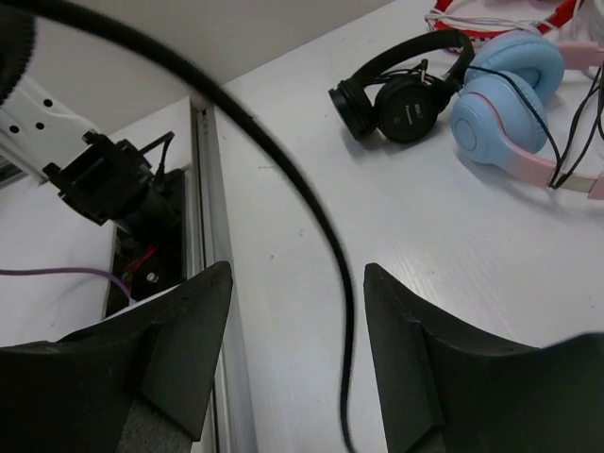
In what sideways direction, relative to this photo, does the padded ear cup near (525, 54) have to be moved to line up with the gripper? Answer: left
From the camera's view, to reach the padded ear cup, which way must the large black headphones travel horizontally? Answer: right
